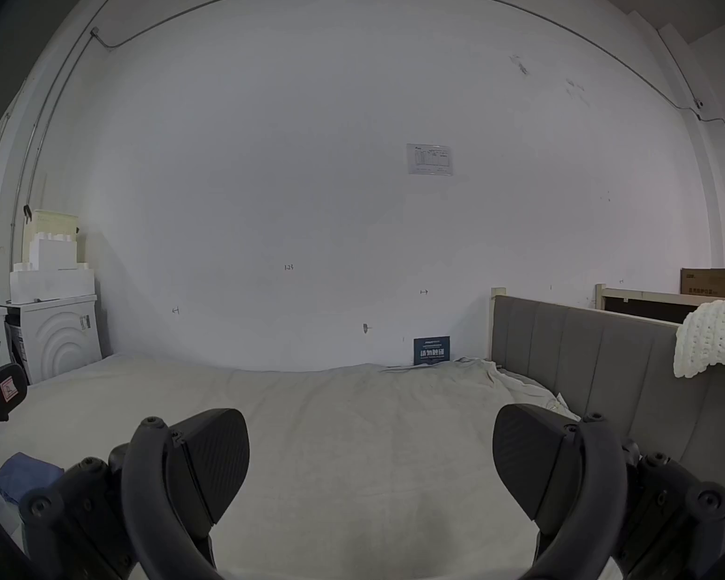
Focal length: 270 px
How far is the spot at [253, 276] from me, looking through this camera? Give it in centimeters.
117.6
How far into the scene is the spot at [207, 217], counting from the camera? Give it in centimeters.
115.0
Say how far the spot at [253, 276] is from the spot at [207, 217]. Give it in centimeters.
39.6
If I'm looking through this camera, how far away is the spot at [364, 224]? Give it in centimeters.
117.7
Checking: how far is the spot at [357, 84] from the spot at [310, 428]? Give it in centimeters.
152.3
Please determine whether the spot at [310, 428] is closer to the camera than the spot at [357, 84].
yes
